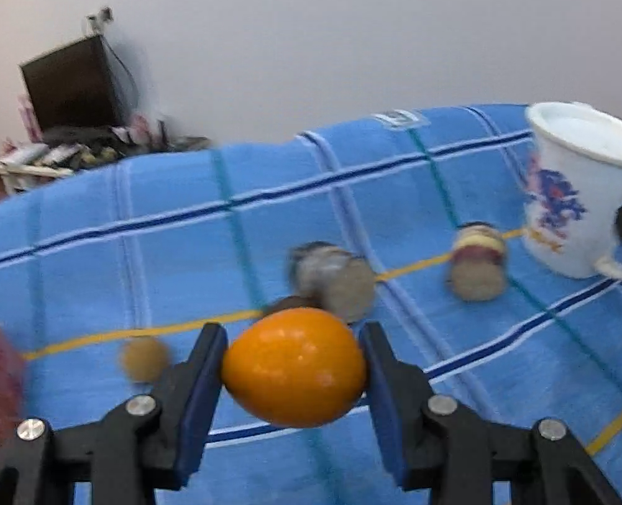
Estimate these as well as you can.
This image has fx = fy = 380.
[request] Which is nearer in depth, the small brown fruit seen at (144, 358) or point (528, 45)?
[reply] The small brown fruit seen at (144, 358)
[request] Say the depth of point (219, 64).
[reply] Roughly 1237 millimeters
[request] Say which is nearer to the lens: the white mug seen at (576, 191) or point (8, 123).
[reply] The white mug seen at (576, 191)
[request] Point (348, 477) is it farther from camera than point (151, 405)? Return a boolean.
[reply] True
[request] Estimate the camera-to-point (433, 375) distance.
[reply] Roughly 177 millimeters
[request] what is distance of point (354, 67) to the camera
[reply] Roughly 1080 millimeters
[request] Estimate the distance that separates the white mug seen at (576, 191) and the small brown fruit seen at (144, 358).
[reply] Roughly 263 millimeters
